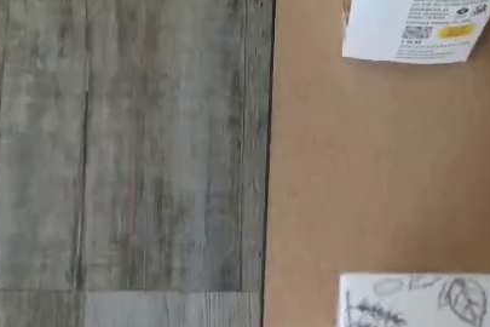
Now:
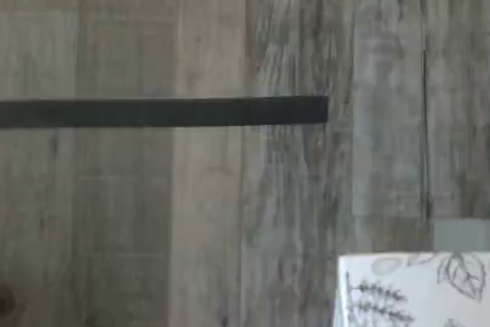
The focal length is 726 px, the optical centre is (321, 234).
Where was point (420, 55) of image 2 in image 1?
[81, 97]
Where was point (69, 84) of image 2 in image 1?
out of view
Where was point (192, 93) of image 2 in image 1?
out of view
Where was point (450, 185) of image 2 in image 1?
[109, 251]
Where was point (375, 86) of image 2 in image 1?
[25, 132]
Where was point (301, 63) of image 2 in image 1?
out of view
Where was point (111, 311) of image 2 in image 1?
out of view
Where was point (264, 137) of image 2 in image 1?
out of view
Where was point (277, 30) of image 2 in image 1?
out of view
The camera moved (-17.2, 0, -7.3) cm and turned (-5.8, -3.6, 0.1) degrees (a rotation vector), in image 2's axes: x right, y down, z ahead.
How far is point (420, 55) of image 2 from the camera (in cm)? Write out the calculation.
In image 1: (81, 97)
Lens distortion: small
Corrected for the turn = (81, 97) rotated by (5.8, 3.6, -0.1) degrees = (125, 23)
Disparity in x = 125 - 420 = -295 px
Pixels from centre = 125 - 321 = -196 px
Depth = (focal length * move right - pixels from centre * move ahead) / disparity = (726 * (-17.2) - (-196) * (-7.3)) / (-295) = (-12487.2 - 1430.8) / (-295) = -13918 / (-295) = 47.2 cm
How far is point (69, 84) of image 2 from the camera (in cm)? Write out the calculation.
In image 1: out of view, so can't triangulate
Estimated depth ~ 48.7 cm
